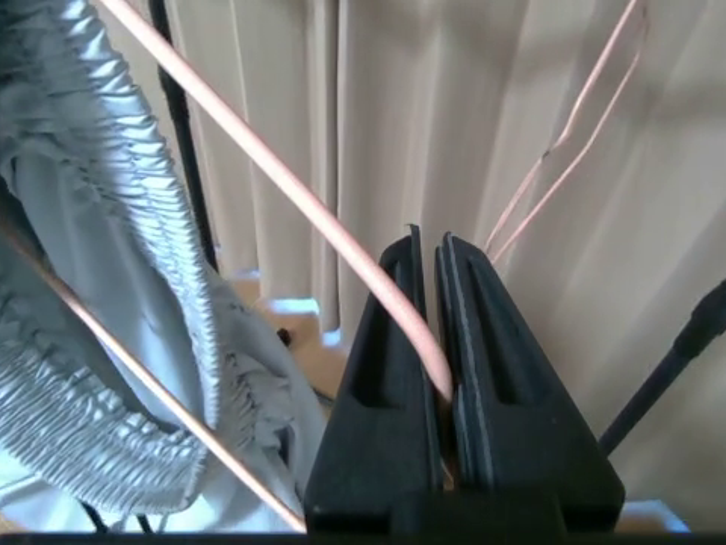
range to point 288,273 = 129 cm
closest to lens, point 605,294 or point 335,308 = Point 605,294
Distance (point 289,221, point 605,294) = 68 cm
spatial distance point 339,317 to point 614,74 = 88 cm
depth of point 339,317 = 131 cm
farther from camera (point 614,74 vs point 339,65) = Point 339,65
